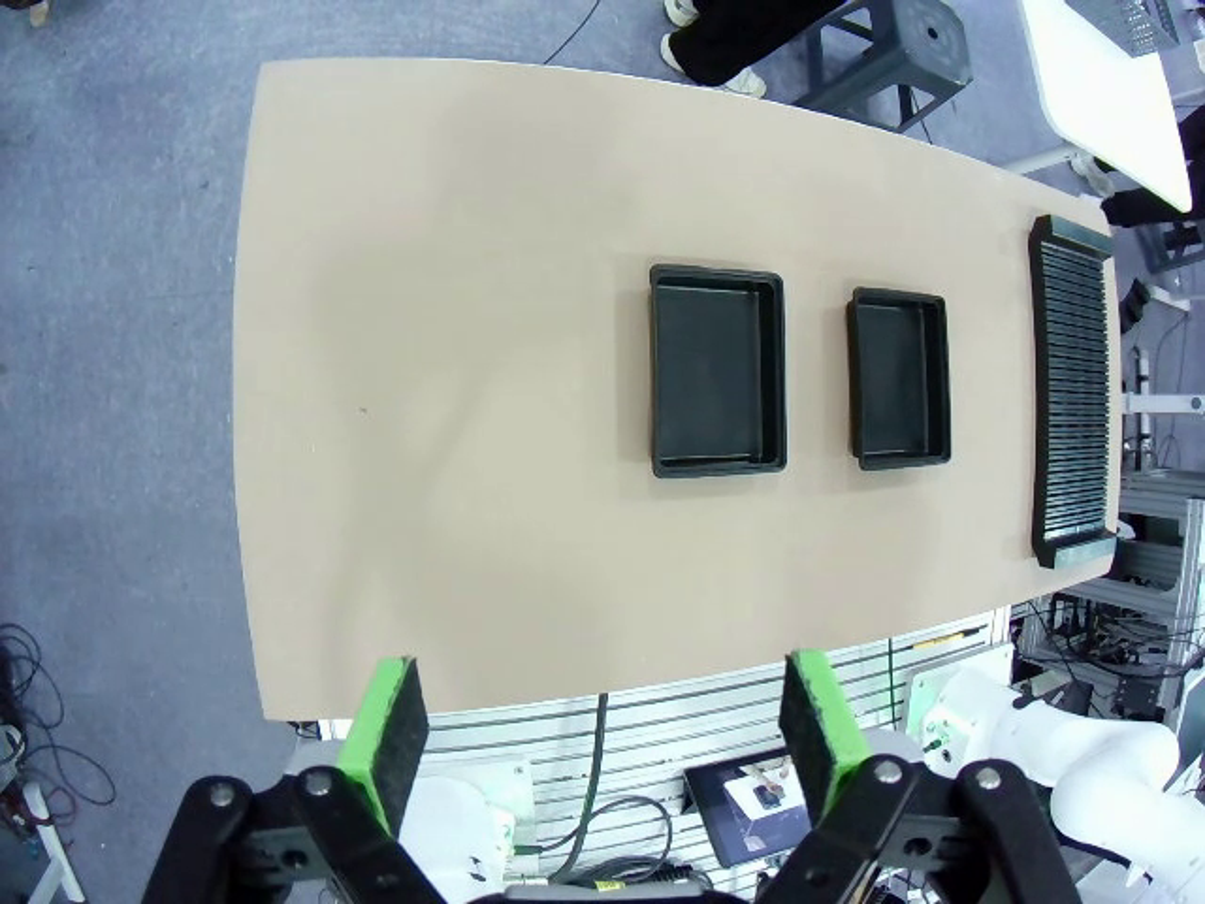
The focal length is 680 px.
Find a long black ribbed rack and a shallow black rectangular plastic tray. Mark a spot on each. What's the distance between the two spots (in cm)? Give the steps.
Long black ribbed rack: pixel (1068, 255), depth ≈ 77.2 cm
Shallow black rectangular plastic tray: pixel (718, 319), depth ≈ 63.5 cm
Difference across the image ≈ 57.2 cm
Depth difference = 77.2 − 63.5 = 13.7 cm
Distance = √(difference across the image² + depth difference²) = √(57.2² + 13.7²) = 58.8 cm
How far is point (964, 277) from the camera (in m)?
0.73
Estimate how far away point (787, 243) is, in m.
0.65
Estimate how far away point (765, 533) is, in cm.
66.8
